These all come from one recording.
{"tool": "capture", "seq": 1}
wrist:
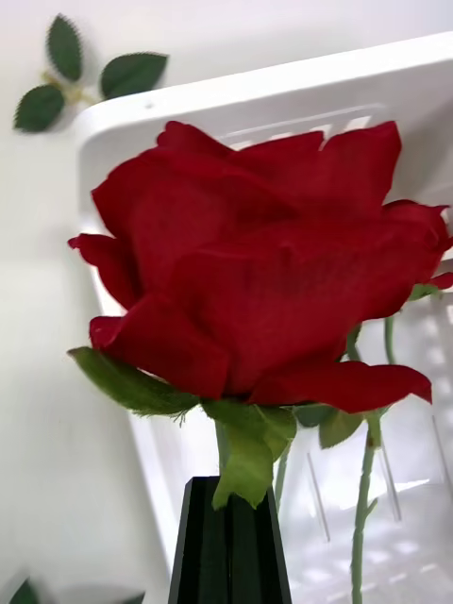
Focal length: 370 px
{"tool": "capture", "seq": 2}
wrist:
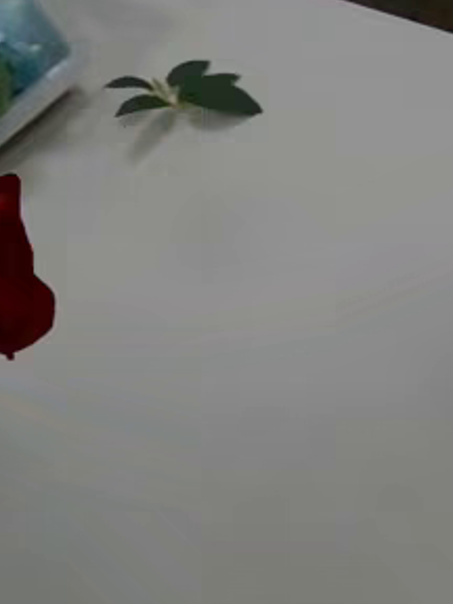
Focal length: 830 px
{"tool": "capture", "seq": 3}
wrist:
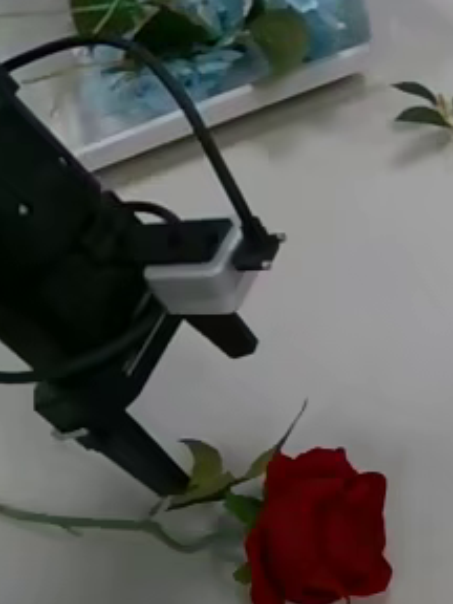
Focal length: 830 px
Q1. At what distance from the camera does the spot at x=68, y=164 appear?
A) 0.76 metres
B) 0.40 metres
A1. B)

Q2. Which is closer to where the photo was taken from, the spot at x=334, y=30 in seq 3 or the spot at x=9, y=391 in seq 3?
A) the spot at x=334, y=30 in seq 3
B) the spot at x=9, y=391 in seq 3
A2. B)

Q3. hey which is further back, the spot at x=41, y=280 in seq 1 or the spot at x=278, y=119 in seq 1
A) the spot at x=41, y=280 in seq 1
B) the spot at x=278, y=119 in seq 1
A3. A)

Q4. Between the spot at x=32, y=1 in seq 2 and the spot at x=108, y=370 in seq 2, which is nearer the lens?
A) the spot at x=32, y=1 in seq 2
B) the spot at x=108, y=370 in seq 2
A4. B)

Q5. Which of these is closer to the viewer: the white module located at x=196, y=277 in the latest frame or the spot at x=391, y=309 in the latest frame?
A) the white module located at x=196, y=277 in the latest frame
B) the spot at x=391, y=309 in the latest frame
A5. A)

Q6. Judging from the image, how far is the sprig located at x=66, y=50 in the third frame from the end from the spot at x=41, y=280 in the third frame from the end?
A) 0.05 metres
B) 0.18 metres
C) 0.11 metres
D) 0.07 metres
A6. B)

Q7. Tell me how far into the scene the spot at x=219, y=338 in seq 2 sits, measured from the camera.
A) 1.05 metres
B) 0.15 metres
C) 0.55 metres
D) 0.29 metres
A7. C)

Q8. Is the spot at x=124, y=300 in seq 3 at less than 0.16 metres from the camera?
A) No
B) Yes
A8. A)

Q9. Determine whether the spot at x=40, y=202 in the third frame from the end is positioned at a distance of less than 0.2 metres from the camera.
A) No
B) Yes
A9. A)

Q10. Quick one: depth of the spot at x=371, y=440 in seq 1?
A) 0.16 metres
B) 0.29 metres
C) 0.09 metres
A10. B)

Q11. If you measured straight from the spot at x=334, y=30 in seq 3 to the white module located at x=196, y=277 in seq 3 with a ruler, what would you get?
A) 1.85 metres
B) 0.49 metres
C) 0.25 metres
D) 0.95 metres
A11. B)

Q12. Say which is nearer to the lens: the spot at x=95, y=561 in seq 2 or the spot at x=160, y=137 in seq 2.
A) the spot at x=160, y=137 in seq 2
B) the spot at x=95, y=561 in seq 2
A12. B)

